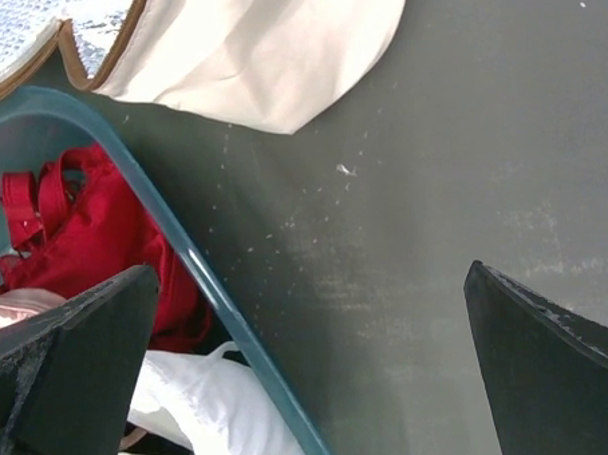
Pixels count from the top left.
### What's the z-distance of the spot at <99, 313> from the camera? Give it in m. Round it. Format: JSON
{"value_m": 0.11}

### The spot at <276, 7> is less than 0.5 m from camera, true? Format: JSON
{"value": true}

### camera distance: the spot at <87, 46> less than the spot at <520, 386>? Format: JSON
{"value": false}

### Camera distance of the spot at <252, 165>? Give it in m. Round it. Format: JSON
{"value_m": 0.35}

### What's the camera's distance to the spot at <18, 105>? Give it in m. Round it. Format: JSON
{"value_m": 0.30}

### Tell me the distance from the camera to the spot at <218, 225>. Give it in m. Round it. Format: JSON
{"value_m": 0.36}

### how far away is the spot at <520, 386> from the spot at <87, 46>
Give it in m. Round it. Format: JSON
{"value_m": 0.27}

